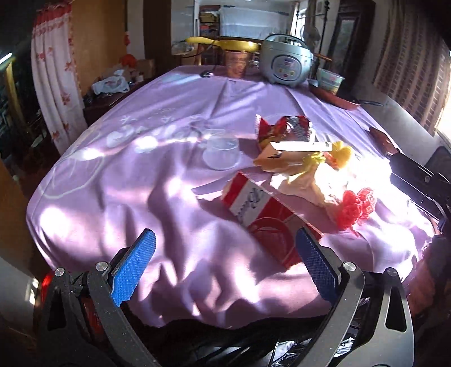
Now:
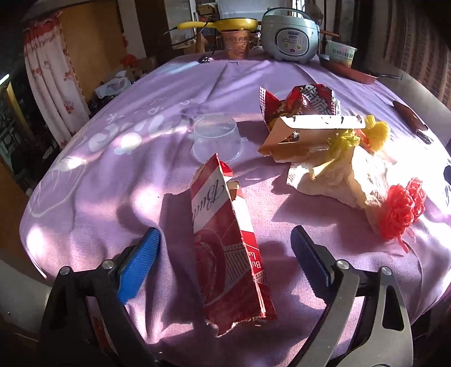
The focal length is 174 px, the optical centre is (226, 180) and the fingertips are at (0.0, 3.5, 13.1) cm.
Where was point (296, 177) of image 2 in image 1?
[277, 182]
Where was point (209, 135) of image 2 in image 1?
[218, 148]
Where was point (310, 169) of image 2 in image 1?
[287, 177]
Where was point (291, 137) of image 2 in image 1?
[276, 154]
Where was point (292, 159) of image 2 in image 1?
[275, 170]
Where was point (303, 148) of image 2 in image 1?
[284, 162]
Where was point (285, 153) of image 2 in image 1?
[270, 165]
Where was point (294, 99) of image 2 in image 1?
[281, 126]
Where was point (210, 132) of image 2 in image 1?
[218, 145]
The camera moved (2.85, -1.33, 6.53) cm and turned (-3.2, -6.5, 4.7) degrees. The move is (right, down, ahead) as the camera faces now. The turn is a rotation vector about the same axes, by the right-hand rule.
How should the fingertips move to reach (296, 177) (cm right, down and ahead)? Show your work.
Same point in image 1: (277, 182)
Lens distortion: small
Without the rotation = (277, 182) rotated by (3.2, 6.5, -4.7) degrees = (299, 167)
Disparity in y = 167 - 177 = -10 px
Pixels from centre = 167 - 180 = -13 px
Depth = (focal length · move down - pixels from centre · move ahead) / disparity = (174 · (-1.33) - (-13) · 6.53) / (-10) = (-231.42 - (-84.89)) / (-10) = -146.53 / (-10) = 14.7 cm
Right of the camera ≈ 6.3 cm
Down from the camera ≈ -0.2 cm
Offset = (right, down, depth) - fingertips = (6.3, -0.2, 14.7) - (0.0, 3.5, 13.1) = (6.3, -3.7, 1.6) cm
Is that point where the fingertips would close? no
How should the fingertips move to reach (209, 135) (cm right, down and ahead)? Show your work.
Same point in image 1: (218, 148)
Lens distortion: small
Without the rotation = (218, 148) rotated by (3.2, 6.5, -4.7) degrees = (235, 138)
Disparity in x = 235 - 209 = 26 px
Pixels from centre = 235 - 226 = 9 px
Depth = (focal length · move right - pixels from centre · move ahead) / disparity = (174 · 2.85 - 9 · 6.53) / 26 = (495.9 - 58.77) / 26 = 437.13 / 26 = 16.8 cm
Right of the camera = (x - centre x) · depth / focal length = (209 - 226) · 16.8 / 174 = -1.6 cm
Down from the camera = (y - centre y) · depth / focal length = (135 - 180) · 16.8 / 174 = -4.3 cm
Offset = (right, down, depth) - fingertips = (-1.6, -4.3, 16.8) - (0.0, 3.5, 13.1) = (-1.6, -7.8, 3.7) cm
Is that point where the fingertips would close? no
